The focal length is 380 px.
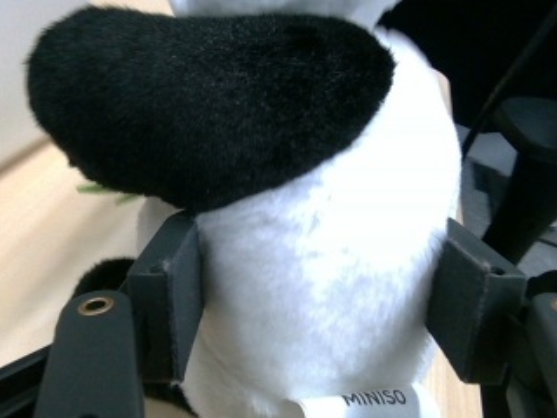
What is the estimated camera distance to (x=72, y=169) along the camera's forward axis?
267 mm

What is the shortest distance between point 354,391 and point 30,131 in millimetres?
269

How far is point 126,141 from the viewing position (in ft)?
0.303

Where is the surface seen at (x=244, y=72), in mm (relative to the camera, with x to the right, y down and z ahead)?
(-9, -35, 95)

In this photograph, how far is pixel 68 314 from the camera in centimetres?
6.2

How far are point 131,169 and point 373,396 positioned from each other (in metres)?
0.080

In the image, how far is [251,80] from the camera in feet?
0.311

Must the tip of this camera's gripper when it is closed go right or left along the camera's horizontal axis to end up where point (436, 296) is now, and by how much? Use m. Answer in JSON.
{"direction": "right", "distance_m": 0.027}

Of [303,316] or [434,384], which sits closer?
[303,316]

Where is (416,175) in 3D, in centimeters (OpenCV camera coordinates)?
(3.7, -0.9, 10.2)

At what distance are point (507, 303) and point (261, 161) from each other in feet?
0.197

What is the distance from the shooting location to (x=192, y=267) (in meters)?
0.082

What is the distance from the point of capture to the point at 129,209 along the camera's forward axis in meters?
0.255

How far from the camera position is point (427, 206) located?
0.086m

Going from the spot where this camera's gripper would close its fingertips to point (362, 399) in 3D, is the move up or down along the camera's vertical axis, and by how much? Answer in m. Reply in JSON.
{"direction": "down", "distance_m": 0.036}

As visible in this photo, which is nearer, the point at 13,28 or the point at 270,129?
the point at 270,129

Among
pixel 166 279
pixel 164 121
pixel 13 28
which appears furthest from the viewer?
pixel 13 28

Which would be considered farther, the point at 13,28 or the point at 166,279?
the point at 13,28

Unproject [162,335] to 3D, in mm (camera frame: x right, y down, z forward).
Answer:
(-22, 24, 70)

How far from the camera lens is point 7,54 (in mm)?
212

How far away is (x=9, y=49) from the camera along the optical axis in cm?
21.2

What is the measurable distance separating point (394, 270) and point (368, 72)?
5.2 centimetres

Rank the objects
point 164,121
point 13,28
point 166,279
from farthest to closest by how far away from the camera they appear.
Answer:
point 13,28 → point 164,121 → point 166,279

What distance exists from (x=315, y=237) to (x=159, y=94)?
0.051m

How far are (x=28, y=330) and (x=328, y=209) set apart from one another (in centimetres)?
18.3

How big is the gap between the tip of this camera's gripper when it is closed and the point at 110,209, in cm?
18.5

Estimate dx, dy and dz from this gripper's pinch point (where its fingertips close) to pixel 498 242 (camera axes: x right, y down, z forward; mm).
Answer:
(281, 38, 386)
